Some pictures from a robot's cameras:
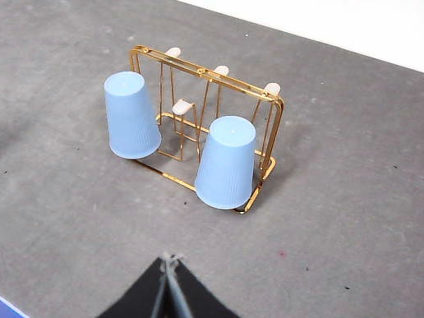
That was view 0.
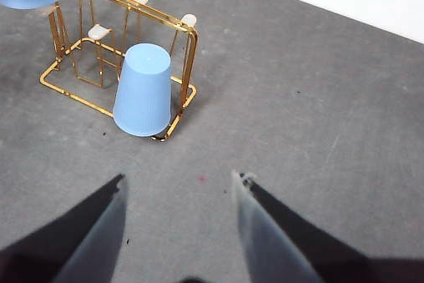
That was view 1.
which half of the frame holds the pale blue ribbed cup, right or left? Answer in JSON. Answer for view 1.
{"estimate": "left"}
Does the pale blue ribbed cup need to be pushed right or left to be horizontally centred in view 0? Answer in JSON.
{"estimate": "right"}
